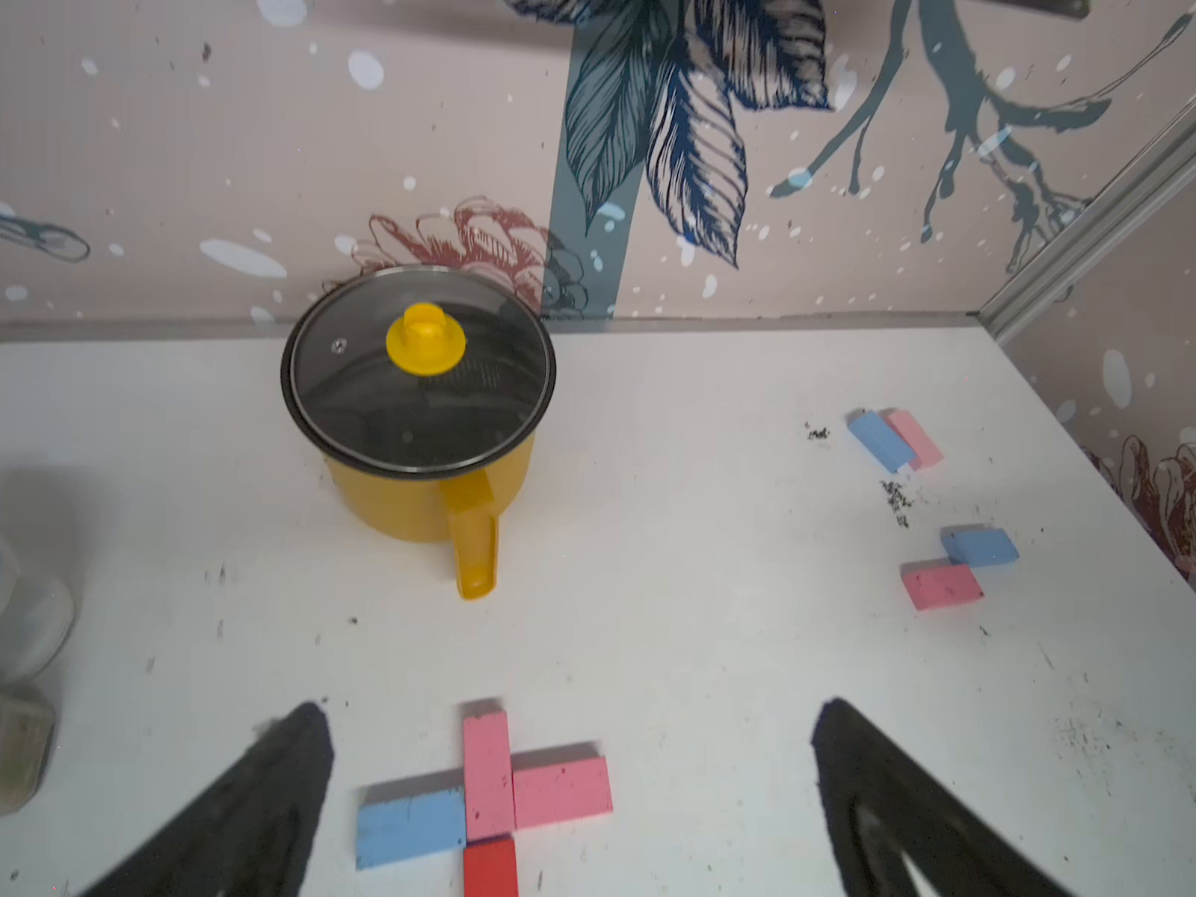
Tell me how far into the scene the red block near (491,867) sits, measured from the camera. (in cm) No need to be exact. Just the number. 29
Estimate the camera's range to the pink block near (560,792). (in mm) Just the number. 311
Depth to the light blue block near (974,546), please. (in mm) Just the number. 462
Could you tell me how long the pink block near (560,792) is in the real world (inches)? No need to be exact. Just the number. 2
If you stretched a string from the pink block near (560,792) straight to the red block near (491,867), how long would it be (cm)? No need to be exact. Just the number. 5
